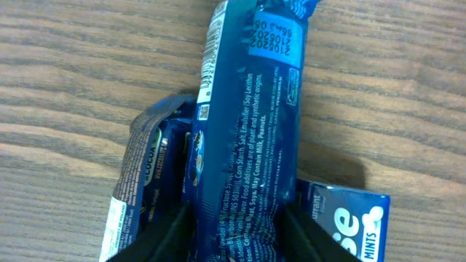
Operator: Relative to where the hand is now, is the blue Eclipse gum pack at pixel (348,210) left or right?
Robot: right
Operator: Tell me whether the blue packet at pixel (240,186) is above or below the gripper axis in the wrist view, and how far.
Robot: 2.0 cm up
